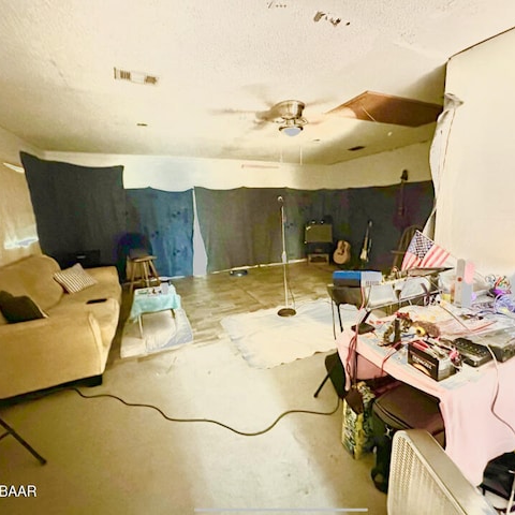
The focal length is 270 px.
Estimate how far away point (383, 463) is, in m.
1.184
